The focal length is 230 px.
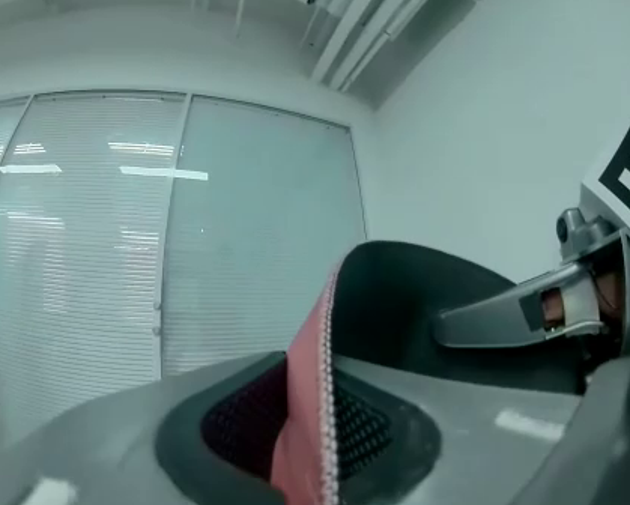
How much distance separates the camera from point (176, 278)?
0.87 meters

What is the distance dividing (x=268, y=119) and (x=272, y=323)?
3.763ft

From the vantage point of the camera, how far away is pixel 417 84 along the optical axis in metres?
1.22

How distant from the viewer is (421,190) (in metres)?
1.22

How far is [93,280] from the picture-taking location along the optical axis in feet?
2.34

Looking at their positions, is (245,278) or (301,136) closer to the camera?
(245,278)

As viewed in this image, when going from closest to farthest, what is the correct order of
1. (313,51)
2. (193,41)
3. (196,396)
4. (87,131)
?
(196,396) < (87,131) < (193,41) < (313,51)

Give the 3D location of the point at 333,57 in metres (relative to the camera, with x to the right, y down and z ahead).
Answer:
(0.160, -1.314, 1.239)

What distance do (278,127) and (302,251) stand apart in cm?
76.5

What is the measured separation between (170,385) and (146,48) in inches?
76.92

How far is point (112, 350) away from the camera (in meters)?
0.70

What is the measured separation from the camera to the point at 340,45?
1.15m

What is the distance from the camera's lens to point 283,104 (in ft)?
4.13

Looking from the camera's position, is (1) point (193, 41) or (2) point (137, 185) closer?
(2) point (137, 185)

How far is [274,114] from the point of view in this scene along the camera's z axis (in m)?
1.23

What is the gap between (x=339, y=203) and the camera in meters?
1.29

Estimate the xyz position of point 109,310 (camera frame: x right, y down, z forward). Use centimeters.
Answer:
(-86.4, 26.6, 72.6)

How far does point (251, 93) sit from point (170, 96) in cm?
49.6

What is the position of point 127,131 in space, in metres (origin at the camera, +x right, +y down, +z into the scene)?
(-0.974, -0.633, 0.851)

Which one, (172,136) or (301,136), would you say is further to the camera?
(301,136)

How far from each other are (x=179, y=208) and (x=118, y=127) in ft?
2.05

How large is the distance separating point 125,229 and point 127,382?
0.68 metres

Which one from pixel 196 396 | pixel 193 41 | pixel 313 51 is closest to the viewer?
pixel 196 396
